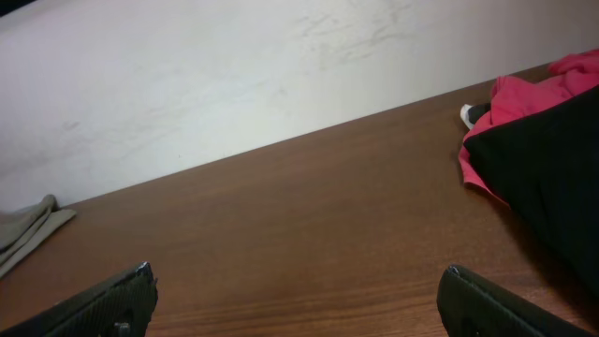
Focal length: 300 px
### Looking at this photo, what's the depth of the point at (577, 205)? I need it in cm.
24.5cm

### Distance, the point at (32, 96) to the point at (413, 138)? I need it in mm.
742mm

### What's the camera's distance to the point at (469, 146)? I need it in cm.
36.5cm

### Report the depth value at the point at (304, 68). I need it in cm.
56.6cm

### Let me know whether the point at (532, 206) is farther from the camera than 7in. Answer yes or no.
yes

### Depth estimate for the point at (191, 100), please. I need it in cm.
60.4cm

